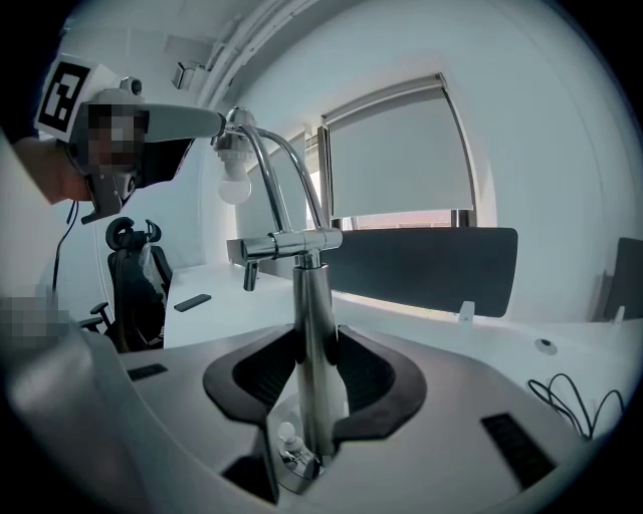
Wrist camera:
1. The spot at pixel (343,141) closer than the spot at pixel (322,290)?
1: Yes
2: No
2
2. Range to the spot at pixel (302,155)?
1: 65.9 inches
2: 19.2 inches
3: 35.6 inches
3
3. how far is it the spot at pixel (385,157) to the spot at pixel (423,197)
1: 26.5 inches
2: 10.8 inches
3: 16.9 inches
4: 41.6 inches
2
